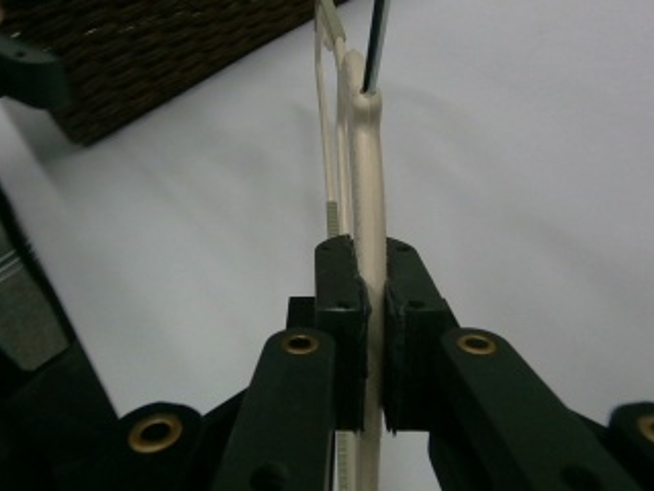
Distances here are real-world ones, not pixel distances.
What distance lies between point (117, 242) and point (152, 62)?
0.16 m

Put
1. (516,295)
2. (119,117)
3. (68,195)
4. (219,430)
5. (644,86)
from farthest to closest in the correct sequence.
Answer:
(119,117), (68,195), (644,86), (516,295), (219,430)

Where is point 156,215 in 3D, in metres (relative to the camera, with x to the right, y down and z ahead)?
(-0.116, -0.020, 0.300)

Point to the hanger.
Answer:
(366, 185)

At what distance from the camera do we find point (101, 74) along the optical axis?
13.30 inches

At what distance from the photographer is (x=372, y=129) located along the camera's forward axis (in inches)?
3.56

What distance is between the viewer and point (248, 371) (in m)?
0.22

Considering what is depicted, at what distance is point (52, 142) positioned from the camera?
1.251 feet

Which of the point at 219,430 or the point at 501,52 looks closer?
the point at 219,430

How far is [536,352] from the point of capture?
200 millimetres

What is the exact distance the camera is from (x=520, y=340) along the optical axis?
205 millimetres

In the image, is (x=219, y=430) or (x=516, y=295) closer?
(x=219, y=430)

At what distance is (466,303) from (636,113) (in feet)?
0.60

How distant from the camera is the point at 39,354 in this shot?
1.06 meters

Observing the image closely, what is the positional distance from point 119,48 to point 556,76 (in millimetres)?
326

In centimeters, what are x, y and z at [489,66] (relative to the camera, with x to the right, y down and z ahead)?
(12.5, -13.8, 34.1)

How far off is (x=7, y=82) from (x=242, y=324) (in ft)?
0.56

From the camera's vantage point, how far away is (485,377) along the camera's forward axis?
63 mm
